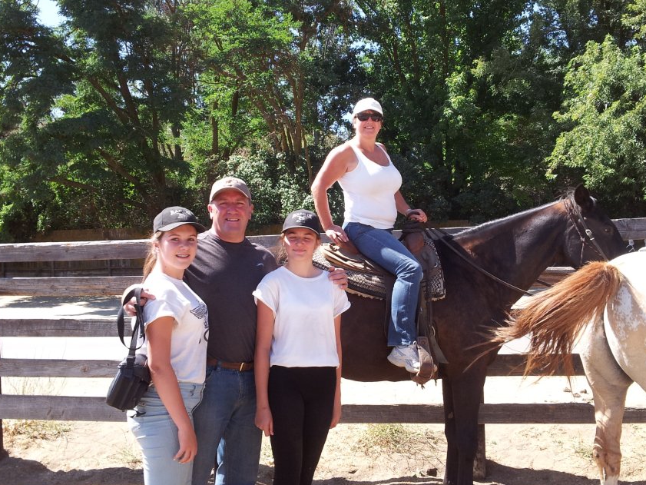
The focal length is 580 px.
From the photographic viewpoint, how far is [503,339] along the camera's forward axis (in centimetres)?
363

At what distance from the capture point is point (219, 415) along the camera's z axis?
288cm

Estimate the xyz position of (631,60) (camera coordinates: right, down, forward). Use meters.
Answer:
(8.16, -4.81, 14.93)

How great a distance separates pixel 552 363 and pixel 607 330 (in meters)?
0.39

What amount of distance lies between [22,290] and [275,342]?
10.9 ft

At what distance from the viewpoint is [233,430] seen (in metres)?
3.02

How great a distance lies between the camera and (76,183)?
1985 cm

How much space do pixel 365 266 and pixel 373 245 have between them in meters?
0.18

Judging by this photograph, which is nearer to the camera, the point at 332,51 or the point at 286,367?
the point at 286,367

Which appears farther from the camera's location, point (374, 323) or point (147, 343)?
point (374, 323)

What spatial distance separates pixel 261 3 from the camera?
2008 cm

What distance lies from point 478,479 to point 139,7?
59.7ft

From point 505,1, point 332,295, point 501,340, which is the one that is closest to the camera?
point 332,295

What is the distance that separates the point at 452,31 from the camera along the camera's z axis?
21.2 m

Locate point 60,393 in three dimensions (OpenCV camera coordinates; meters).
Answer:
(-2.99, 1.71, 6.88)

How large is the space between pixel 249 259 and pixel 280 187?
56.9 feet

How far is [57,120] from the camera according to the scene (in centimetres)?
1781

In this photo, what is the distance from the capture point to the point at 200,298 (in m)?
2.87

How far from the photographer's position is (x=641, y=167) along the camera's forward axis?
14749 millimetres

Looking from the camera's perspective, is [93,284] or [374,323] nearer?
[374,323]

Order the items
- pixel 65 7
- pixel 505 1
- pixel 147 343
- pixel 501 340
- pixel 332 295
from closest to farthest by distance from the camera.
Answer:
pixel 147 343 → pixel 332 295 → pixel 501 340 → pixel 65 7 → pixel 505 1

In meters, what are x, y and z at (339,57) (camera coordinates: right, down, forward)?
(0.58, -6.59, 20.58)

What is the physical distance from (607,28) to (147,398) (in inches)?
815
